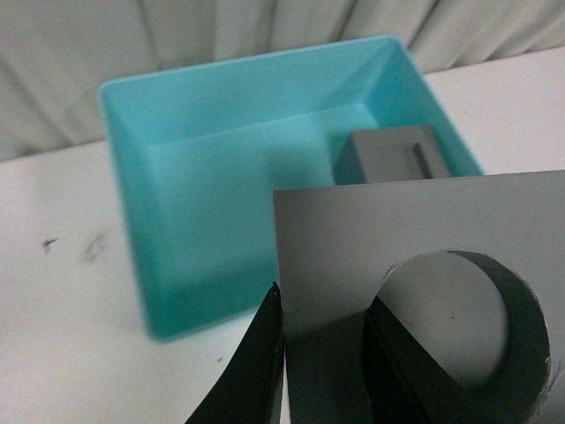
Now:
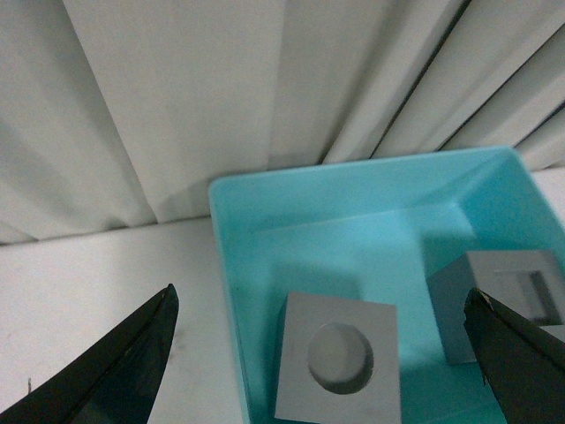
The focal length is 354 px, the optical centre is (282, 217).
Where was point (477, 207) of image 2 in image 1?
[379, 102]
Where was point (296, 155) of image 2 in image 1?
[185, 56]
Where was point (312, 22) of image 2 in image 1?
out of view
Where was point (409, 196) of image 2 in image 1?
[313, 97]
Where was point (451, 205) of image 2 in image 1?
[358, 106]
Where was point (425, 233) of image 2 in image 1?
[334, 132]
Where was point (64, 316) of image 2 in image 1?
out of view
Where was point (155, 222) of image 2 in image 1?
[70, 143]
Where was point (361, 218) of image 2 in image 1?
[272, 123]
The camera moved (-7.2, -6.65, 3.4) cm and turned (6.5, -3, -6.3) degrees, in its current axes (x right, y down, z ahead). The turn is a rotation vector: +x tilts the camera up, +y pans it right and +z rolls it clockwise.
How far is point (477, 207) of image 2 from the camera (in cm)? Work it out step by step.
Same point in image 1: (379, 102)
Lens distortion: small
With the camera's turn undone = (379, 102) rotated by (-6.5, 3, 6.3) degrees = (406, 155)
Disparity in x = 406 − 477 = -71 px
Pixels from centre = 406 − 282 = 124 px
Depth = (focal length × move right − pixels from centre × move ahead) ÷ disparity = (354 × (-7.2) − 124 × 3.4) ÷ (-71) = (-2548.8 − 421.6) ÷ (-71) = -2970.4 ÷ (-71) = 41.8 cm
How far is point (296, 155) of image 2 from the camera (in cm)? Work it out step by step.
Same point in image 1: (185, 56)
Lens distortion: small
With the camera's turn undone = (185, 56) rotated by (-6.5, 3, 6.3) degrees = (223, 96)
Disparity in x = 223 − 296 = -73 px
Pixels from centre = 223 − 282 = -59 px
Depth = (focal length × move right − pixels from centre × move ahead) ÷ disparity = (354 × (-7.2) − (-59) × 3.4) ÷ (-73) = (-2548.8 − (-200.6)) ÷ (-73) = -2348.2 ÷ (-73) = 32.2 cm
